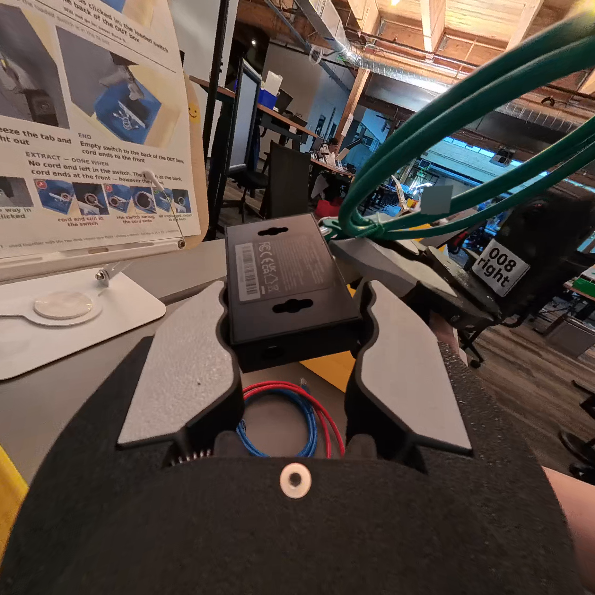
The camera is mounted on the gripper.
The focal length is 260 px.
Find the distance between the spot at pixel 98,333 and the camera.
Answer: 35.7 cm
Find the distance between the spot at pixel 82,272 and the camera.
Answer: 44.0 cm
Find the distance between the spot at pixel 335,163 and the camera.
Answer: 461.8 cm
